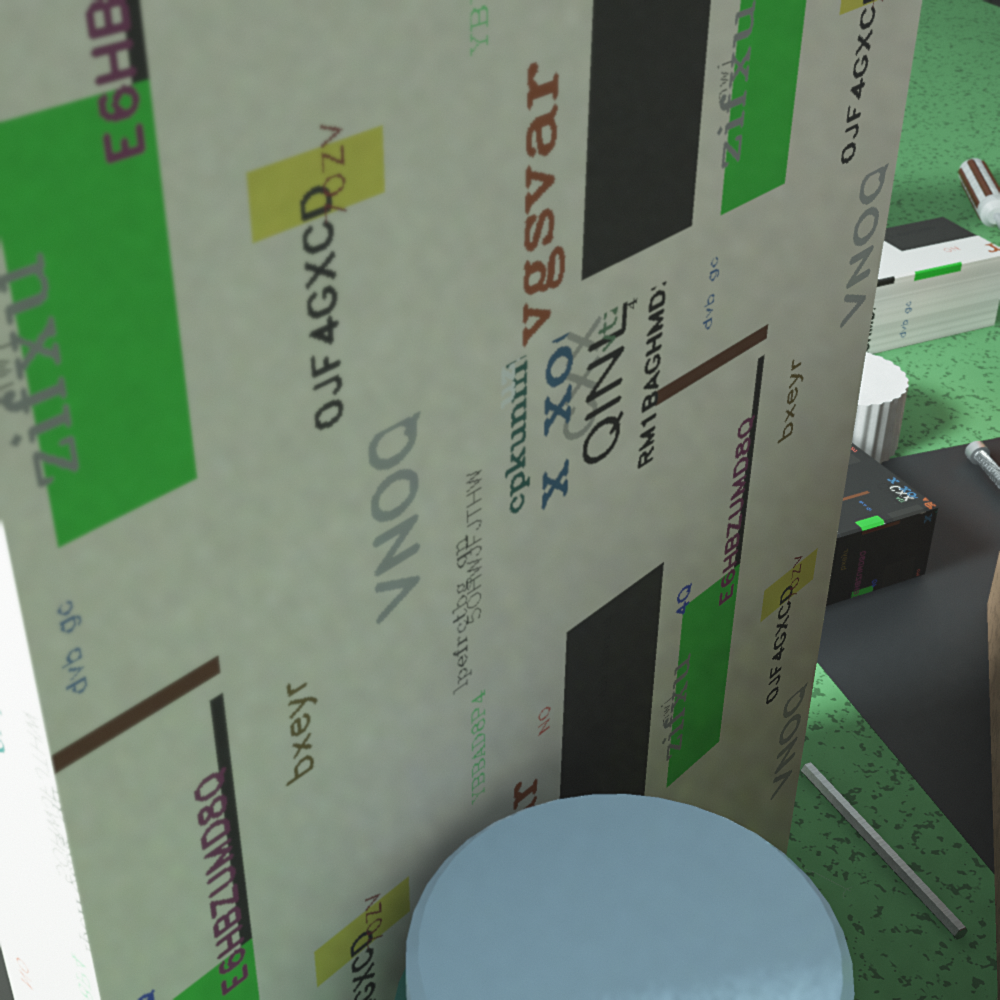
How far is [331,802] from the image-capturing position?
0.229 metres

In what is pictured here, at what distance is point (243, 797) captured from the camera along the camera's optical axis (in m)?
0.212

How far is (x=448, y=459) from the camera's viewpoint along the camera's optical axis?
8.61 inches

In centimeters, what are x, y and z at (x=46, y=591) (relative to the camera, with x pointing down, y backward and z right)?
(1.0, -17.0, -5.1)

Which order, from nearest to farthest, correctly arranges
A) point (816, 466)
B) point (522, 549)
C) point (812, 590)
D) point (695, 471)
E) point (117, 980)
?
point (117, 980), point (522, 549), point (695, 471), point (816, 466), point (812, 590)

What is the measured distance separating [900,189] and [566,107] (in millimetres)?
631

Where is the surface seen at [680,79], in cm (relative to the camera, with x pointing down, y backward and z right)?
(-6.3, -22.7, 2.7)

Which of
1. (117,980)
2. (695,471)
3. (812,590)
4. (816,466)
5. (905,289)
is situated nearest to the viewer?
(117,980)

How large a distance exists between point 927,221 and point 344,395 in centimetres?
53.0

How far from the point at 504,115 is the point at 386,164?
0.022 m

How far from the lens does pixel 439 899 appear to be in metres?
0.242

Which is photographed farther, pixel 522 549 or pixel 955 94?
pixel 955 94

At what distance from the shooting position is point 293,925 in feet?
0.766

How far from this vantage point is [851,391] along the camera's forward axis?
0.318 m

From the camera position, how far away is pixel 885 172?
0.957 ft

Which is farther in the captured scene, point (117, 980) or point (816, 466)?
point (816, 466)

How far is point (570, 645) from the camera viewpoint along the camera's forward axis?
26.7 centimetres

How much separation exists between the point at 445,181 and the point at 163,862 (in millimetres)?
98

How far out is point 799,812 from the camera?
41.3cm

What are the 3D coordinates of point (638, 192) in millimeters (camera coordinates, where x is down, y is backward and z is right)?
(-47, -230, 21)

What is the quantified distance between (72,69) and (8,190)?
0.013 m

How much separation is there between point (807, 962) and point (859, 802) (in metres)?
0.192

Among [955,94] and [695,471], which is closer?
[695,471]
